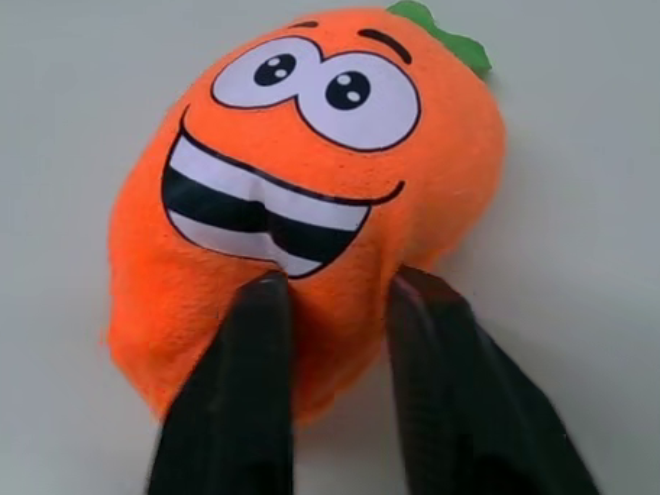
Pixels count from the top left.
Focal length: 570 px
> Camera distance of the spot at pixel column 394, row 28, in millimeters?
about 111 millimeters
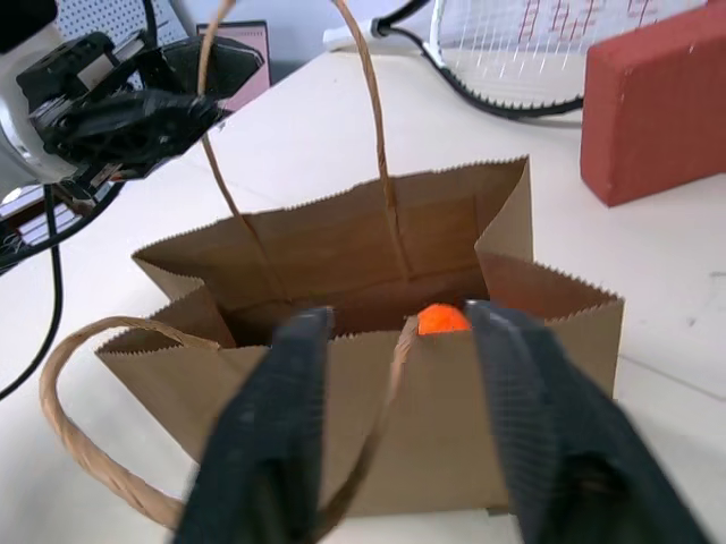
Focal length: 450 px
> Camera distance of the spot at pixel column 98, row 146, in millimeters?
about 194 millimeters
